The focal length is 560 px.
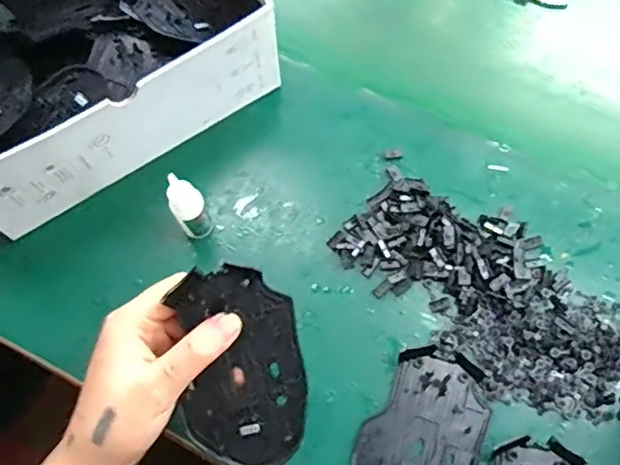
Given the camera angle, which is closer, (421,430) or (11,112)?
(421,430)

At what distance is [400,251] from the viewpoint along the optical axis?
1.316 feet

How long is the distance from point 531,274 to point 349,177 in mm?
150

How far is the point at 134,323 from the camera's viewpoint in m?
0.317

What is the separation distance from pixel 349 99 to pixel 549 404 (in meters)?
0.273

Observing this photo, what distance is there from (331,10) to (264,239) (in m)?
0.227

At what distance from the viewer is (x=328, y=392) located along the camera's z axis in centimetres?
37.2

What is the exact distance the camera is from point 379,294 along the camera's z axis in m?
0.396

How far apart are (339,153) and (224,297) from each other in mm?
175

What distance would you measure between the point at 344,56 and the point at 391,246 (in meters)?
0.181

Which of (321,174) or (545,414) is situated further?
(321,174)

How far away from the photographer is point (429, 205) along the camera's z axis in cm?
40.8

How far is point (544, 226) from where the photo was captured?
0.409 meters

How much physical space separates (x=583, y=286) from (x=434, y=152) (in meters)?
0.145

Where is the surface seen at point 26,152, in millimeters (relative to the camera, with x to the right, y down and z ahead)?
(-174, -49, 349)

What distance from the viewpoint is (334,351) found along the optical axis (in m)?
0.382

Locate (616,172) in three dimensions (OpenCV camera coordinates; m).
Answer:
(0.237, -0.047, 0.432)

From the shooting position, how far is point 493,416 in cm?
36.1

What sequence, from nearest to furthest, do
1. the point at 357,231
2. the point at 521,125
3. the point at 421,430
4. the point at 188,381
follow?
1. the point at 188,381
2. the point at 421,430
3. the point at 357,231
4. the point at 521,125

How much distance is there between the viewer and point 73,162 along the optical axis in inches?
15.05

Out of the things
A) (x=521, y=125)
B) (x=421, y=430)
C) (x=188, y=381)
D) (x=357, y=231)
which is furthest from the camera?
(x=521, y=125)

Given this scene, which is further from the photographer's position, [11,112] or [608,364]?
[11,112]

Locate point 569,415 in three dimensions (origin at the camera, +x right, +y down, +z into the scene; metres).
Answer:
(0.170, 0.119, 0.363)
